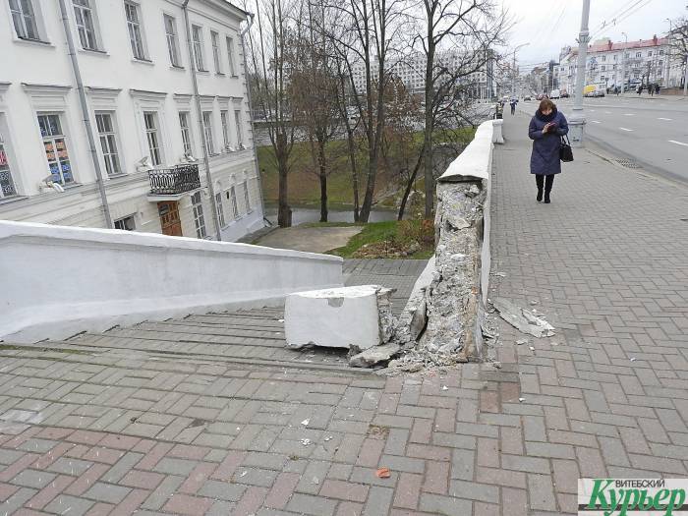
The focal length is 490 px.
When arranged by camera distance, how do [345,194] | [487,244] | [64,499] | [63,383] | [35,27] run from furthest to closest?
[345,194] > [35,27] > [487,244] > [63,383] > [64,499]

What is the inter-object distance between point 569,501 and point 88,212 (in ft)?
48.3

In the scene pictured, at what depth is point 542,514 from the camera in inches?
82.7

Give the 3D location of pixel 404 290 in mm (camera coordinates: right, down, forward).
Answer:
(1419, 762, 11539)

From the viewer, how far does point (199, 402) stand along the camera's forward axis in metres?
3.07

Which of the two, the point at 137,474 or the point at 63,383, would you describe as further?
the point at 63,383

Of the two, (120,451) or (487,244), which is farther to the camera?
(487,244)

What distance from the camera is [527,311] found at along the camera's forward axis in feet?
14.1

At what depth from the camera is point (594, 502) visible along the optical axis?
2176 millimetres

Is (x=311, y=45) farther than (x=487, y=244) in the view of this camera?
Yes

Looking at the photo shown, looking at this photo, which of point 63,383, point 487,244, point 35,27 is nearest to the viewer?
point 63,383

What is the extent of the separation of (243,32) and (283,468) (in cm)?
2696

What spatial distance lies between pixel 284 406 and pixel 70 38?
1385 cm

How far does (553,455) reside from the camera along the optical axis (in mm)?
2434

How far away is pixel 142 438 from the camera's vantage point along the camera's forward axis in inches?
108

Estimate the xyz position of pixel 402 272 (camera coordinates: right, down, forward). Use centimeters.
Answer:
(160, 40, 1346)

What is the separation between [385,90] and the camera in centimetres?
2550

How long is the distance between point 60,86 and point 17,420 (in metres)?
12.6

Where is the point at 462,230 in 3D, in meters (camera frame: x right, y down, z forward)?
(0.92, -0.21, 3.81)

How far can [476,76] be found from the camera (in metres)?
23.0

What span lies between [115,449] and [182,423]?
1.21ft

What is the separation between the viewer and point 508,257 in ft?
20.2

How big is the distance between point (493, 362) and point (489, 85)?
2368 centimetres
